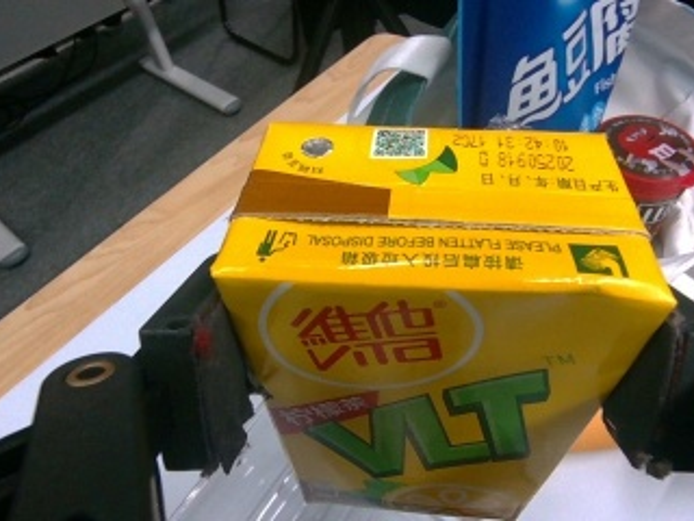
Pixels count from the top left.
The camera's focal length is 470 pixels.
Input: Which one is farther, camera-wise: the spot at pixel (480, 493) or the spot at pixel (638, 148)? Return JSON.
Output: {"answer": "spot at pixel (638, 148)"}
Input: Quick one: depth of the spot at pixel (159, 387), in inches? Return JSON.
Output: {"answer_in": 2.8}
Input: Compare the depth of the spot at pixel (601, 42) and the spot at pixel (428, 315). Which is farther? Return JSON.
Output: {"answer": "spot at pixel (601, 42)"}
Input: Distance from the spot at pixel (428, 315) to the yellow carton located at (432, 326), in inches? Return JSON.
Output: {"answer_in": 0.1}
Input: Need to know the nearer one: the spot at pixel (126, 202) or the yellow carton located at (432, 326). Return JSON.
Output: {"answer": "yellow carton located at (432, 326)"}
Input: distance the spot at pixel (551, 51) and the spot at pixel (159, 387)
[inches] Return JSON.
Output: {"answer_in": 8.5}
